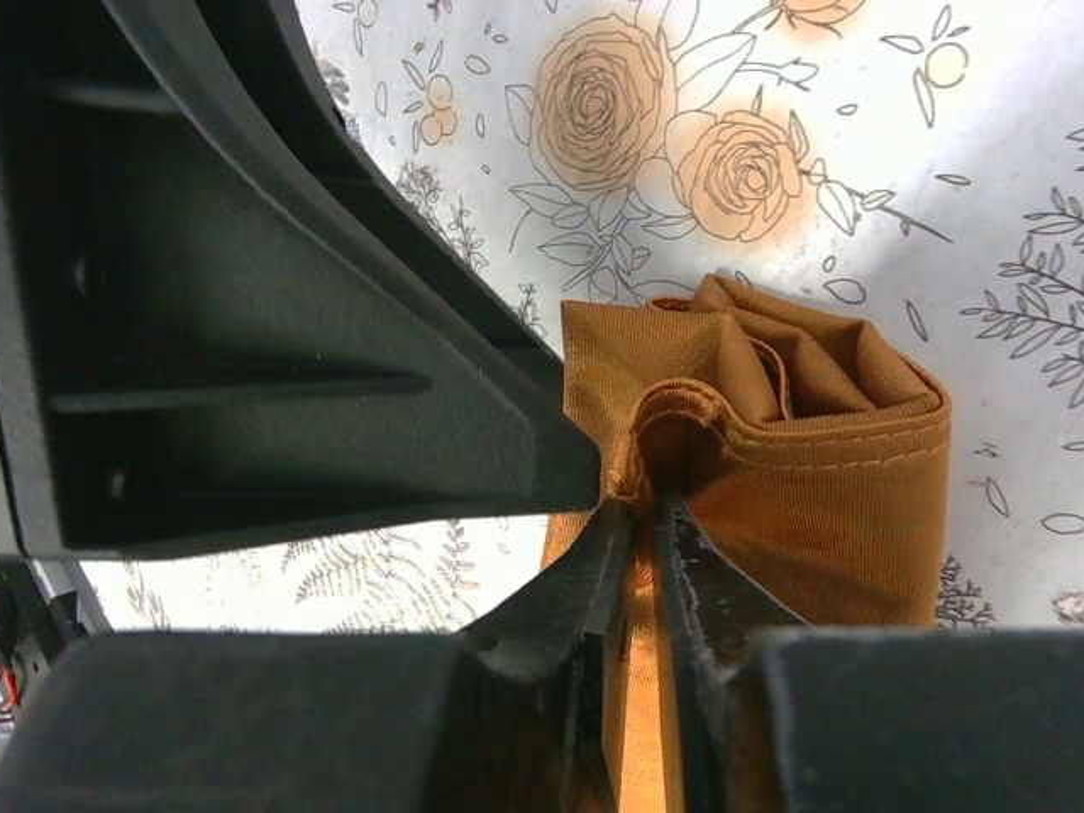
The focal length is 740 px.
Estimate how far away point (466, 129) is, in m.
0.191
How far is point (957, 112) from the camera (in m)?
0.133
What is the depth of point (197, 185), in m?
0.101
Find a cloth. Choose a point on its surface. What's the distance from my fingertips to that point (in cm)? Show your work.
Where the fingertips would meet: at (643, 505), depth ≈ 14.9 cm
Cloth: at (747, 402), depth ≈ 12.9 cm
Ahead = object depth − fingertip depth = 12.9 − 14.9 = -2.0 cm
Right of the fingertips ≈ 1.8 cm
Down from the fingertips ≈ -2.1 cm
Total distance = √(ahead² + right² + down²) = √((-2.0)² + 1.8² + (-2.1)²) = 3.4 cm
